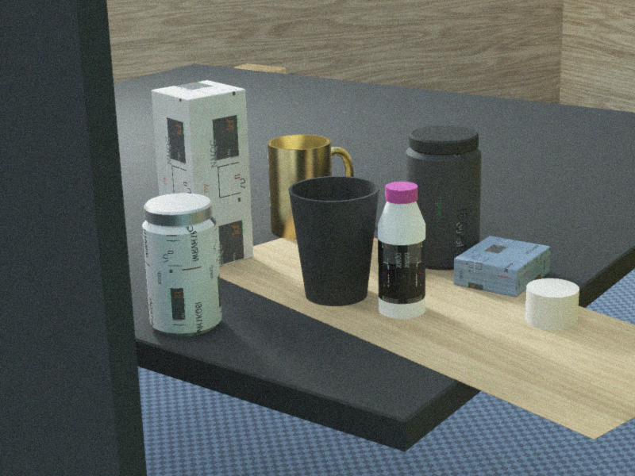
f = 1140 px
Q: distance between the cylinder seen at x=552, y=304 and the box seen at x=207, y=156?
A) 390 millimetres
B) 113 millimetres
C) 210 millimetres
-> A) 390 millimetres
The jar seen at x=182, y=264 and the box seen at x=207, y=156: which is further from the camera?
A) the jar
B) the box
-> B) the box
Does the cylinder seen at x=552, y=304 lie beyond 1500 millimetres of the camera?
A) Yes
B) No
-> B) No
